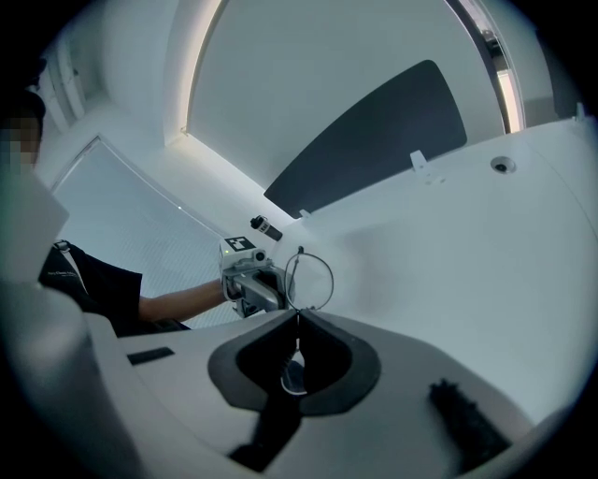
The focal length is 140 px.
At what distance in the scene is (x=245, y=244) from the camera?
265 millimetres

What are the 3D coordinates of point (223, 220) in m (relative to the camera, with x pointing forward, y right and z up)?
(0.758, -0.444, 0.110)

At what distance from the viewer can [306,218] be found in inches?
28.35

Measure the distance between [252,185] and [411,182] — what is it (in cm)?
82.6

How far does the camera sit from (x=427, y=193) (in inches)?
10.38

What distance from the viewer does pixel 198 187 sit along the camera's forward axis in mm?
686

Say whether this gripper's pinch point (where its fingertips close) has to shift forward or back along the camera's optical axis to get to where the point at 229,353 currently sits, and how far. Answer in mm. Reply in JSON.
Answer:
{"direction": "back", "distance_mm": 61}

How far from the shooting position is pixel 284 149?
589 mm

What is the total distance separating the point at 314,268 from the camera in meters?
0.446

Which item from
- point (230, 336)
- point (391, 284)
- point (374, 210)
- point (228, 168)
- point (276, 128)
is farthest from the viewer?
point (228, 168)

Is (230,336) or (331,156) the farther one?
(331,156)

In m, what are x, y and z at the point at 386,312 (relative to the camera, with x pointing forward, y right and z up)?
(0.216, 0.156, -0.132)

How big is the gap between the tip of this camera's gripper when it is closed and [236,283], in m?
0.141

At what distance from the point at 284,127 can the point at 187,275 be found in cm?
87.0

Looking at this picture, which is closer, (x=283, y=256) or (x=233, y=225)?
(x=283, y=256)

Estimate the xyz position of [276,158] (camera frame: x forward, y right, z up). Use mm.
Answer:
(648, -121, 405)

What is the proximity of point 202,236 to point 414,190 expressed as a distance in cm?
93.4

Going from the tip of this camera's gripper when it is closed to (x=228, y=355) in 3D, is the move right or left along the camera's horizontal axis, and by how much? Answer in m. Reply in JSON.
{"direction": "left", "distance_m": 0.022}

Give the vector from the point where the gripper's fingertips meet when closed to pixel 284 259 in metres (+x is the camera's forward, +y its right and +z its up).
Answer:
(0.543, -0.066, -0.042)

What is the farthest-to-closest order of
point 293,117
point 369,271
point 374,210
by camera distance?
1. point 293,117
2. point 374,210
3. point 369,271

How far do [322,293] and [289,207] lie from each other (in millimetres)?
474

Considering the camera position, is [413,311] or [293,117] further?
[293,117]

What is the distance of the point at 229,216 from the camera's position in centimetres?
77.3

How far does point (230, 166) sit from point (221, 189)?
0.522ft

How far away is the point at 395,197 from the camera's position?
33.9 cm

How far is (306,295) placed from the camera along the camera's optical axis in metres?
0.403

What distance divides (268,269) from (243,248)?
0.201ft
